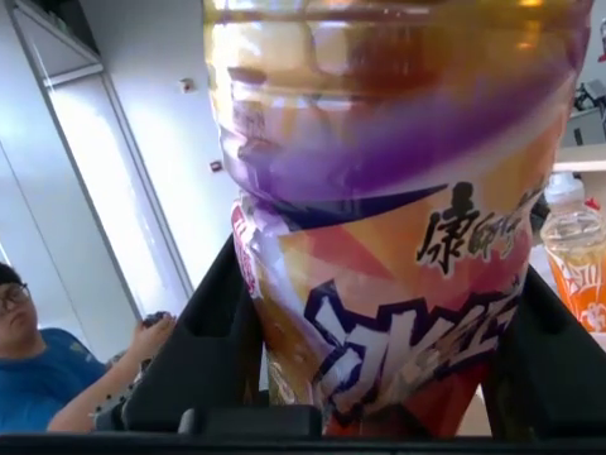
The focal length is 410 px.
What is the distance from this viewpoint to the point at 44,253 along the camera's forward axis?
7.400ft

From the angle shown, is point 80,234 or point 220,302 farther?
point 80,234

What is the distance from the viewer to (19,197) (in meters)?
2.190

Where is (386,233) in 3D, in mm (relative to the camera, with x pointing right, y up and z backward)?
(13, -1, -66)

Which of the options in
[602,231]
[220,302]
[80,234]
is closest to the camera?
[220,302]

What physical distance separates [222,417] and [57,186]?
2.491 metres

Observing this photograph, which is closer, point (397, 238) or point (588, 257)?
point (397, 238)

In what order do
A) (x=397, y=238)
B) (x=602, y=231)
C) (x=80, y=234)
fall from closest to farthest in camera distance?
(x=397, y=238)
(x=602, y=231)
(x=80, y=234)

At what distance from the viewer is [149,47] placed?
10.382 ft

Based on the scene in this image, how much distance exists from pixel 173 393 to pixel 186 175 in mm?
3508

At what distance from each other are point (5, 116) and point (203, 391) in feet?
8.431

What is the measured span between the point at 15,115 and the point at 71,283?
0.886m

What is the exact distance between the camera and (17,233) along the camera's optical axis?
2219mm

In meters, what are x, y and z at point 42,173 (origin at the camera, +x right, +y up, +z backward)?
(-1.312, 0.271, -2.188)

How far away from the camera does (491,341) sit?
0.267 ft

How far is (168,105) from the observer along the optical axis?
328.0cm

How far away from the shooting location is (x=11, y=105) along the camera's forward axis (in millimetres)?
2126

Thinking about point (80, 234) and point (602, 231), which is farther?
point (80, 234)

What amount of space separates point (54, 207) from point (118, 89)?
4.650ft

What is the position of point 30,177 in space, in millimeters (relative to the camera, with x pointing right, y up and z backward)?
(-1362, 250, -2179)

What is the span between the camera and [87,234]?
7.478ft

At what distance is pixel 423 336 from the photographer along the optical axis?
0.075 meters

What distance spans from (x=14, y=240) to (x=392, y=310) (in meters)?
2.623
